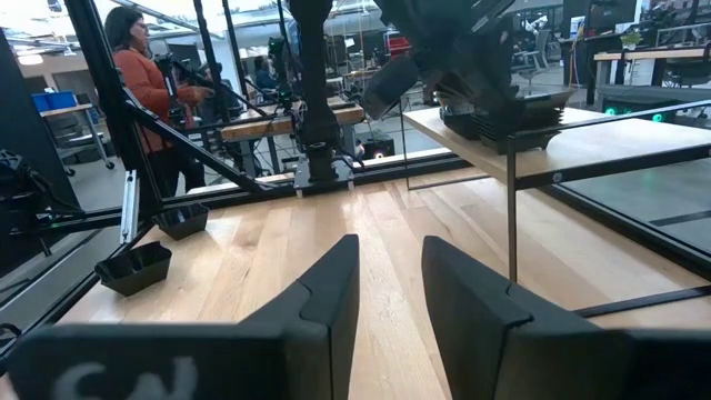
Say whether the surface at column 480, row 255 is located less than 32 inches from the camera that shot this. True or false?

true

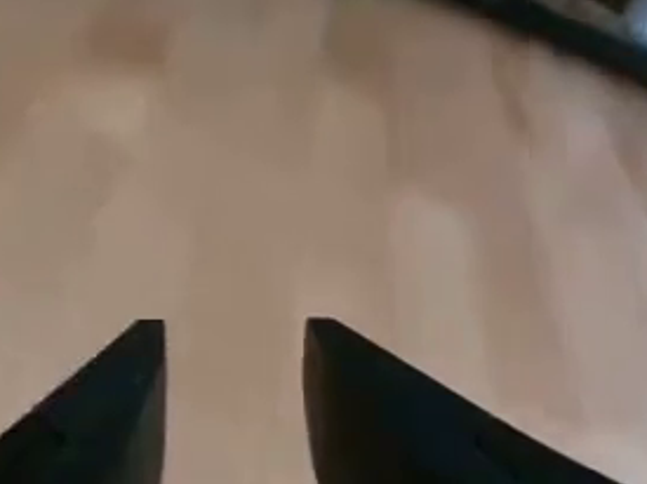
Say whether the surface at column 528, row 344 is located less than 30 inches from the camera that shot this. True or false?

true

